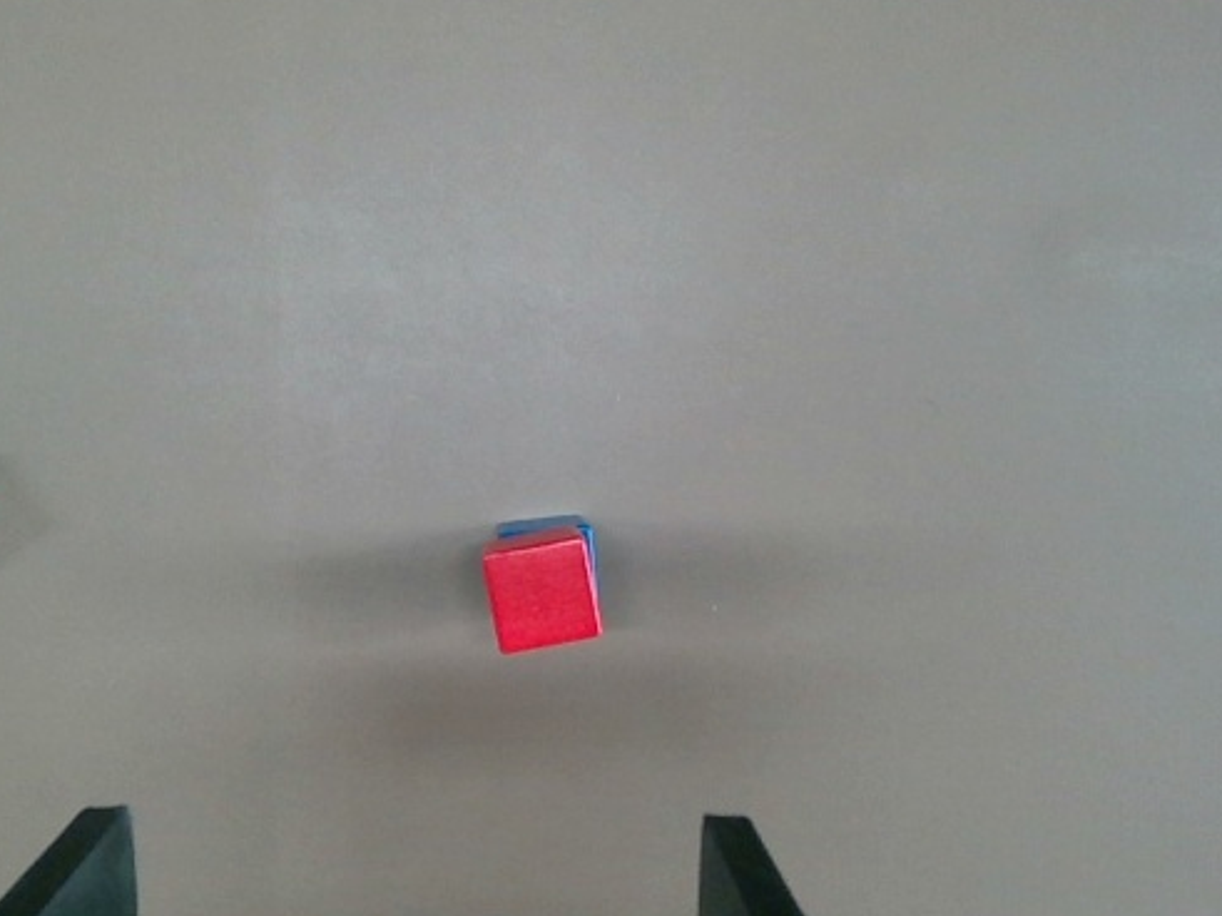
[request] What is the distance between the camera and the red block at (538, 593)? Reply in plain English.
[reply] Seen from the camera, the red block at (538, 593) lies at a depth of 45.1 centimeters.
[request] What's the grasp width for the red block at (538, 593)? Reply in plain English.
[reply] The true width of the red block at (538, 593) is 5.0 centimeters.
